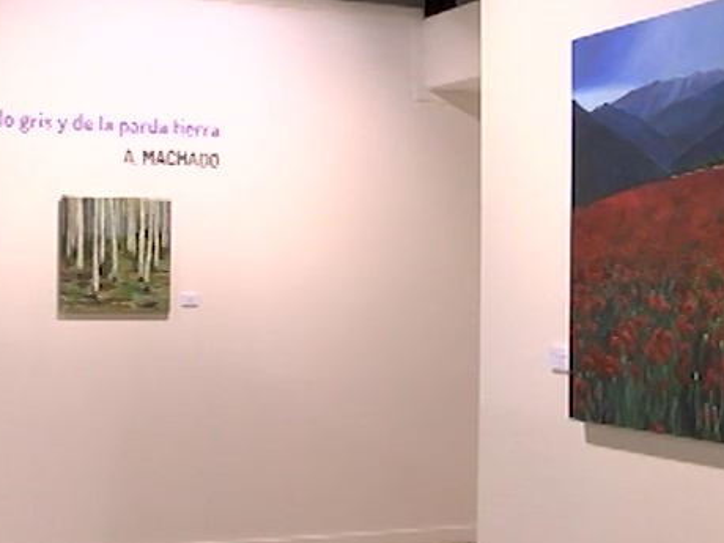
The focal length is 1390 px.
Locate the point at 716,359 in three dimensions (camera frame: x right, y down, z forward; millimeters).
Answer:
(980, 245, 3946)

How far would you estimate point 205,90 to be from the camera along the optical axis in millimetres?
8246

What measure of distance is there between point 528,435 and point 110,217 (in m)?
3.81

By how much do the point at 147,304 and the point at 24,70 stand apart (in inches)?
59.7

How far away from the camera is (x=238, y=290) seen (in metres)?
8.31

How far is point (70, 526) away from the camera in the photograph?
7.86 meters

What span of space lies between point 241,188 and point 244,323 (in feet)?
2.67

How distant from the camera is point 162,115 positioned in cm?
811

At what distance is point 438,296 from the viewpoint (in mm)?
8928

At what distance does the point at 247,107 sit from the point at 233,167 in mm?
376

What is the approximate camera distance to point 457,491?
901 centimetres

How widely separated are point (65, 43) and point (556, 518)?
4529 millimetres

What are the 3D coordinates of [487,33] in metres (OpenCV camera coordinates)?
(0.45, -0.86, 5.06)

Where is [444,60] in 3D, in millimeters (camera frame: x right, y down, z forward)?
(504, -1297, 8624)

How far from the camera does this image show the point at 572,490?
458cm

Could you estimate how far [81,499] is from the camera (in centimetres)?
790

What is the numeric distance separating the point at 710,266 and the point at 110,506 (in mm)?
4876

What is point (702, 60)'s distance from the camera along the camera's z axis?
4015 millimetres
